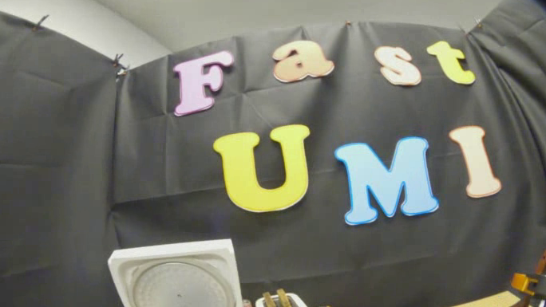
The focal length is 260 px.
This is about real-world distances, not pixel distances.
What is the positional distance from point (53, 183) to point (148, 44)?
8.370ft

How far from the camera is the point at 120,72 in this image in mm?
1301

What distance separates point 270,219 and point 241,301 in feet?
1.568

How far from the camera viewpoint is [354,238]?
834 millimetres

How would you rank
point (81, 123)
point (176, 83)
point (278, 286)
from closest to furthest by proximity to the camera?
1. point (278, 286)
2. point (81, 123)
3. point (176, 83)

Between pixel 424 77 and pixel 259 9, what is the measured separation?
84.74 inches

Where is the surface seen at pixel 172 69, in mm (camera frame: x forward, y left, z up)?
(1213, 507, 526)

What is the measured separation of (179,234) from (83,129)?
719 millimetres

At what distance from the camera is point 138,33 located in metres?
2.376

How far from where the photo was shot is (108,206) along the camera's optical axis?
3.183 feet

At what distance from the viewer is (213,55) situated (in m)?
1.190

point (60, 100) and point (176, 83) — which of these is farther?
point (176, 83)

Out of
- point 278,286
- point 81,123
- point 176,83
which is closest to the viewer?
point 278,286

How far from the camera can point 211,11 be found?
7.820ft

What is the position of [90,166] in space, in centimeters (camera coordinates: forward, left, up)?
(93.7, 81.3, -2.2)

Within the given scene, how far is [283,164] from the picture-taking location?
95.6 cm

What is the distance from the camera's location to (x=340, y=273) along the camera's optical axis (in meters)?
0.804

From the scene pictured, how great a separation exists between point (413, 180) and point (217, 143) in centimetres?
77.4

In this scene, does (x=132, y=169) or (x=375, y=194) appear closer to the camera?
(x=375, y=194)

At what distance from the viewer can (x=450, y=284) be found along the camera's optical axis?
70.2 cm

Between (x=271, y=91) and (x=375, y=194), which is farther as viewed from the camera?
(x=271, y=91)

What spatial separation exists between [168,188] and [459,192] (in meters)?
1.185

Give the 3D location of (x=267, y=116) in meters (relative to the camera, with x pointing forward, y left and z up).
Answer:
(1.027, 0.023, 0.171)
